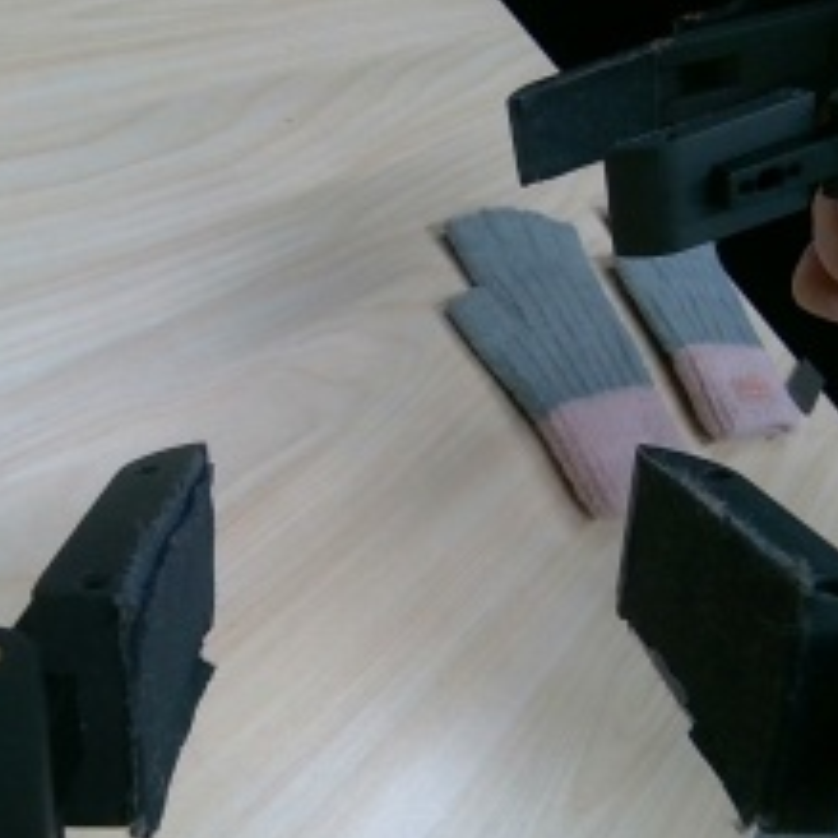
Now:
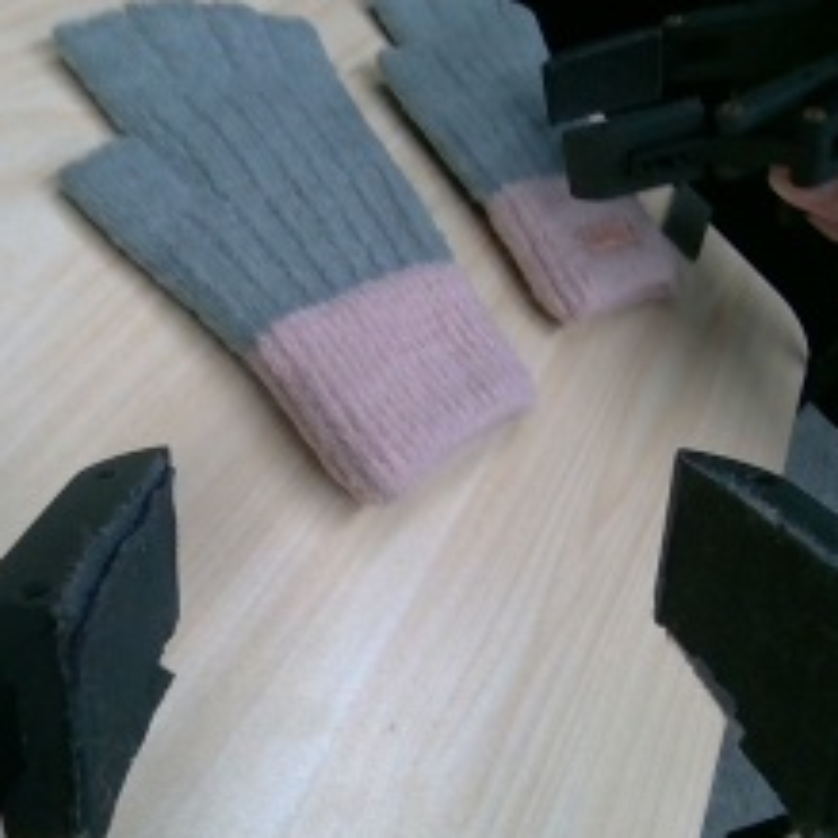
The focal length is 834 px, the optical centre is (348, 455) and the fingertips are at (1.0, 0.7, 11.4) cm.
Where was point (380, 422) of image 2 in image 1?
[616, 471]
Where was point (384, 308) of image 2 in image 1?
[616, 408]
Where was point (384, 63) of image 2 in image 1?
[615, 256]
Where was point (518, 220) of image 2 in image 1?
[694, 368]
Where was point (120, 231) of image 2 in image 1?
[477, 340]
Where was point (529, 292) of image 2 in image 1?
[695, 417]
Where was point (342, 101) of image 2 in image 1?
[591, 277]
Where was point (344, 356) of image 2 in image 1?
[597, 430]
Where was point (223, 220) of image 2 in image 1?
[531, 342]
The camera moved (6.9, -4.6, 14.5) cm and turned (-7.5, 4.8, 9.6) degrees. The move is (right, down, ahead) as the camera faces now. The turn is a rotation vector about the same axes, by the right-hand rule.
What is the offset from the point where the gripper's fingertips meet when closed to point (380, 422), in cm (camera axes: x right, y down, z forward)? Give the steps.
Match in image 1: (616, 471)
Lens distortion: small
Corrected for the turn = (616, 471) rotated by (7.5, -4.8, -9.6) degrees = (533, 324)
Disparity in x = 533 − 380 = 153 px
Pixels from centre = 533 − 348 = 185 px
Depth = (focal length × move right − pixels from centre × move ahead) ÷ disparity = (834 × 6.9 − 185 × 14.5) ÷ 153 = (5754.6 − 2682.5) ÷ 153 = 3072.1 ÷ 153 = 20.1 cm
Right of the camera = (x − centre x) × depth ÷ focal length = (380 − 348) × 20.1 ÷ 834 = 0.8 cm
Down from the camera = (y − centre y) × depth ÷ focal length = (422 − 455) × 20.1 ÷ 834 = -0.8 cm
Offset = (right, down, depth) − fingertips = (0.8, -0.8, 20.1) − (1.0, 0.7, 11.4) = (-0.2, -1.5, 8.7) cm
Is that point where the fingertips would close? no
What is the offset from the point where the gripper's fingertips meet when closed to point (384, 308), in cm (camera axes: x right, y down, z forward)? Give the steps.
Match in image 1: (616, 408)
Lens distortion: small
Corrected for the turn = (616, 408) rotated by (7.5, -4.8, -9.6) degrees = (525, 261)
Disparity in x = 525 − 384 = 141 px
Pixels from centre = 525 − 348 = 177 px
Depth = (focal length × move right − pixels from centre × move ahead) ÷ disparity = (834 × 6.9 − 177 × 14.5) ÷ 141 = (5754.6 − 2566.5) ÷ 141 = 3188.1 ÷ 141 = 22.6 cm
Right of the camera = (x − centre x) × depth ÷ focal length = (384 − 348) × 22.6 ÷ 834 = 1.0 cm
Down from the camera = (y − centre y) × depth ÷ focal length = (308 − 455) × 22.6 ÷ 834 = -4.0 cm
Offset = (right, down, depth) − fingertips = (1.0, -4.0, 22.6) − (1.0, 0.7, 11.4) = (0.0, -4.7, 11.2) cm
Is that point where the fingertips would close? no
